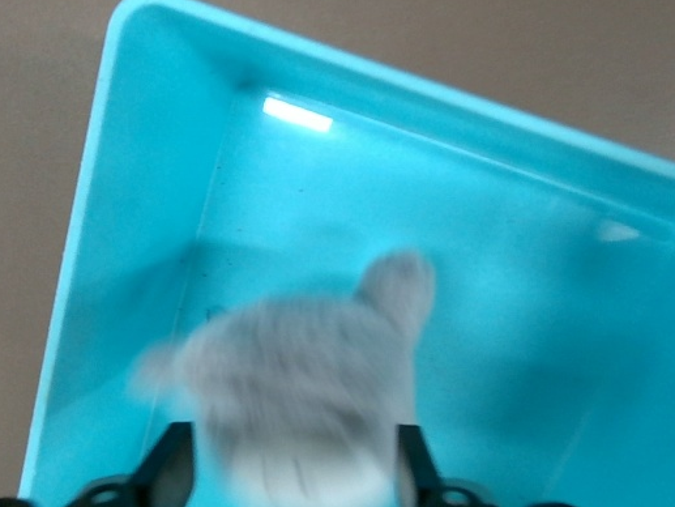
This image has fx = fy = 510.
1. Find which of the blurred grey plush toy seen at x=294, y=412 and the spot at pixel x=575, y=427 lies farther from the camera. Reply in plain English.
Of the blurred grey plush toy seen at x=294, y=412 and the spot at pixel x=575, y=427, the one farther from the camera is the spot at pixel x=575, y=427.
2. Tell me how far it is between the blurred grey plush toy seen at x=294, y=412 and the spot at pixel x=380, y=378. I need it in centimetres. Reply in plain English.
The distance of the blurred grey plush toy seen at x=294, y=412 from the spot at pixel x=380, y=378 is about 3.4 cm.
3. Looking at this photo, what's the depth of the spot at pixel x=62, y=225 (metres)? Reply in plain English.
The depth of the spot at pixel x=62, y=225 is 0.255 m.
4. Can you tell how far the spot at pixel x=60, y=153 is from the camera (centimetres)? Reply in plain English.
The distance from the camera to the spot at pixel x=60, y=153 is 24.7 cm.
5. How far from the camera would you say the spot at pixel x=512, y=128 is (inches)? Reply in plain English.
The camera is separated from the spot at pixel x=512, y=128 by 5.8 in.
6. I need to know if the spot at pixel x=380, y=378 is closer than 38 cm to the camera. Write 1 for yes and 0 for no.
1
